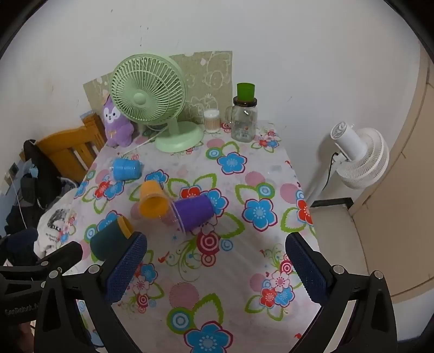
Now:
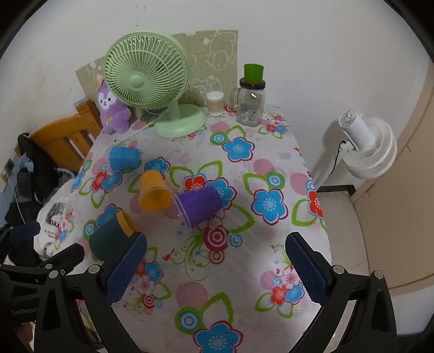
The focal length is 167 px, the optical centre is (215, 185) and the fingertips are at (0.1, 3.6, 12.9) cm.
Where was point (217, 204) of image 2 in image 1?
[210, 211]
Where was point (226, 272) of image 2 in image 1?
[217, 274]
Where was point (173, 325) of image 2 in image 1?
[165, 324]
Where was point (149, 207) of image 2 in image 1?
[147, 214]
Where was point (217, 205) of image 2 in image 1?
[210, 213]
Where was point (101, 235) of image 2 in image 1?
[101, 238]
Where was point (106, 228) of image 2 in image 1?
[107, 231]
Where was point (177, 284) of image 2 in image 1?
[171, 285]
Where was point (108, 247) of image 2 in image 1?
[108, 248]
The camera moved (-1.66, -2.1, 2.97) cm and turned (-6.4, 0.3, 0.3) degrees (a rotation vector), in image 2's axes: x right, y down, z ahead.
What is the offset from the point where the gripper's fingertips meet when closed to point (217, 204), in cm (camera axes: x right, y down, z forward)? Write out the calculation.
In image 1: (210, 211)
Lens distortion: small
With the camera's turn undone = (210, 211) rotated by (6.4, -0.3, -0.3) degrees = (209, 192)
Parallax in y = 192 - 204 = -12 px
Pixels from centre = 192 - 185 = 7 px
Depth = (focal length * move down - pixels from centre * move ahead) / parallax = (167 * (-2.1) - 7 * 2.97) / (-12) = (-350.7 - 20.79) / (-12) = -371.49 / (-12) = 31.0 cm
Right of the camera = (x - centre x) * depth / focal length = (217 - 215) * 31.0 / 167 = 0.4 cm
Down from the camera = (y - centre y) * depth / focal length = (204 - 185) * 31.0 / 167 = 3.5 cm
Offset = (right, down, depth) - fingertips = (0.4, 3.5, 31.0) - (0.1, 3.6, 12.9) = (0.3, -0.1, 18.1) cm
Between the fingers? no
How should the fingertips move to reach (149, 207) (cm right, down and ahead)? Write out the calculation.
In image 1: (147, 214)
Lens distortion: small
With the camera's turn undone = (147, 214) rotated by (6.4, -0.3, -0.3) degrees = (147, 195)
Parallax in y = 195 - 207 = -12 px
Pixels from centre = 195 - 185 = 10 px
Depth = (focal length * move down - pixels from centre * move ahead) / parallax = (167 * (-2.1) - 10 * 2.97) / (-12) = (-350.7 - 29.7) / (-12) = -380.4 / (-12) = 31.7 cm
Right of the camera ~ -13.5 cm
Down from the camera ~ 4.5 cm
Offset = (right, down, depth) - fingertips = (-13.5, 4.5, 31.7) - (0.1, 3.6, 12.9) = (-13.6, 0.9, 18.8) cm
Between the fingers? no
